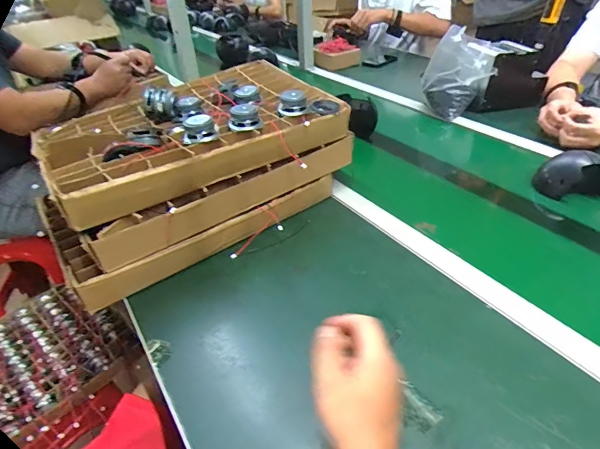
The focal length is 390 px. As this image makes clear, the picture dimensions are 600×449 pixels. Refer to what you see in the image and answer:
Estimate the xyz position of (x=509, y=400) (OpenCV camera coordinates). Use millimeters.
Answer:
(224, 188, 414)

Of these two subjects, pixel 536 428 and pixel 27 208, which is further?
pixel 27 208

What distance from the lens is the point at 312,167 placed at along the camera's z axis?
649 millimetres

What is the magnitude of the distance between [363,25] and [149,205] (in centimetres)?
120.9

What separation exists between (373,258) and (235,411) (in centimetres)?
29.5

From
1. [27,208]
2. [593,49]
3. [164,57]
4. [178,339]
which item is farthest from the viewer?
[164,57]

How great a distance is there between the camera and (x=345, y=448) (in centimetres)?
29.9

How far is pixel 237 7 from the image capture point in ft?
5.342

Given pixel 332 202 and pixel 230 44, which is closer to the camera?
pixel 332 202

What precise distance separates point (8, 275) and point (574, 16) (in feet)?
6.462

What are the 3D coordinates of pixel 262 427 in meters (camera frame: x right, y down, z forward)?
(-0.039, 0.214, 0.408)

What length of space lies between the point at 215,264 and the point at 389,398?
0.356 meters

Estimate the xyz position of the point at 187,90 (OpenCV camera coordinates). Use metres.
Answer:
(-0.187, -0.224, 0.643)

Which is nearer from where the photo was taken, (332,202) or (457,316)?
(457,316)

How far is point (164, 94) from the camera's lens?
590mm

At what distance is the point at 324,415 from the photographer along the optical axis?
311 millimetres

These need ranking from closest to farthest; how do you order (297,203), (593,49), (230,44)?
(297,203) < (593,49) < (230,44)

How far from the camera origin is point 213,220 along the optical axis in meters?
0.572

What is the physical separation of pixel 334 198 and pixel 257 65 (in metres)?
0.303

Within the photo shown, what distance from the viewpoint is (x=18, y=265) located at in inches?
45.16

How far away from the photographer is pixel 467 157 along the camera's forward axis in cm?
106.3

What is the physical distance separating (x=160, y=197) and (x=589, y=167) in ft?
2.276

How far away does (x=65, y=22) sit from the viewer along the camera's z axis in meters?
0.997
